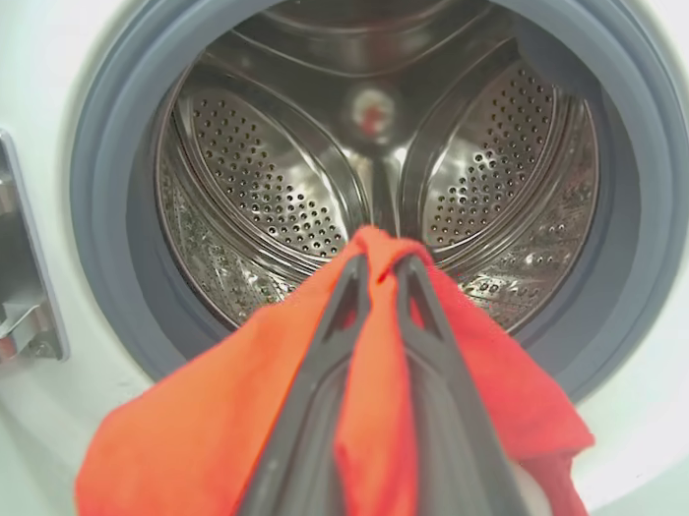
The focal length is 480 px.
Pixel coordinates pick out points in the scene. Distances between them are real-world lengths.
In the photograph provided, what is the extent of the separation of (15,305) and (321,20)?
444 millimetres

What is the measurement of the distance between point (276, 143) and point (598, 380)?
0.498m

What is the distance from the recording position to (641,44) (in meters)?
0.204

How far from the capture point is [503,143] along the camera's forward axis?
63.8 centimetres

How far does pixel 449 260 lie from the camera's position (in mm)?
692

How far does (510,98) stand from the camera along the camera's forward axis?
23.93 inches

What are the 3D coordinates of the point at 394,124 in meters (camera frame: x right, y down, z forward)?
(0.066, -0.177, 0.631)

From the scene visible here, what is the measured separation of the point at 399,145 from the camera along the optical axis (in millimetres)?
645

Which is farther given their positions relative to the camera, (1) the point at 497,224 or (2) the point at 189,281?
(1) the point at 497,224

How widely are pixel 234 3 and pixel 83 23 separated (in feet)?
0.233

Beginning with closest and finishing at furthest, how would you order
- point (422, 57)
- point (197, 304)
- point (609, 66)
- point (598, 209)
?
point (609, 66)
point (598, 209)
point (197, 304)
point (422, 57)

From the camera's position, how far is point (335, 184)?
67.9 cm

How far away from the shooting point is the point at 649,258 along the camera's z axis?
26.0 cm

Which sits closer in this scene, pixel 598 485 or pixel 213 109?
pixel 598 485

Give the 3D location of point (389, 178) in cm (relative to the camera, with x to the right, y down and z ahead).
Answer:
(6.3, -11.1, 66.7)

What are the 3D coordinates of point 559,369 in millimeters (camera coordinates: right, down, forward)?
(145, 75, 315)

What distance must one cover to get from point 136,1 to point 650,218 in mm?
280

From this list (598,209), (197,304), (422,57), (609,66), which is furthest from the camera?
(422,57)

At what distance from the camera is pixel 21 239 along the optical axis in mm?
277

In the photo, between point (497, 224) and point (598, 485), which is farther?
point (497, 224)

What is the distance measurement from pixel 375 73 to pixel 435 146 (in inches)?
4.99

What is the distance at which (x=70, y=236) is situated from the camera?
10.94 inches

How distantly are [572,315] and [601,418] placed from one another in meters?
0.076
